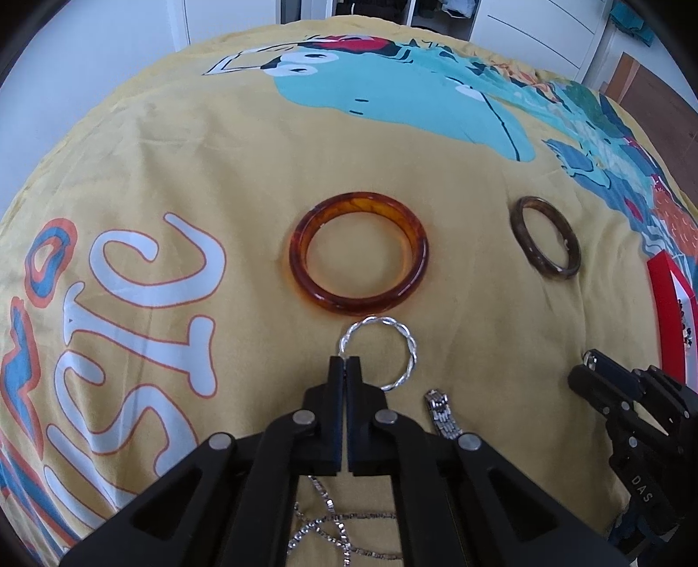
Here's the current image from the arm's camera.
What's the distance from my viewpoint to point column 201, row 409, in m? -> 0.098 metres
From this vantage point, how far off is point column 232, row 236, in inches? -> 5.5 inches
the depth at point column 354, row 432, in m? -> 0.073 metres
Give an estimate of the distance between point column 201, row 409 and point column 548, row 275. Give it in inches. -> 8.8 inches
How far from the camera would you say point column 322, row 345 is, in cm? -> 12.4 centimetres
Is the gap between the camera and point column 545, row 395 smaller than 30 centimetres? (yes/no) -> yes
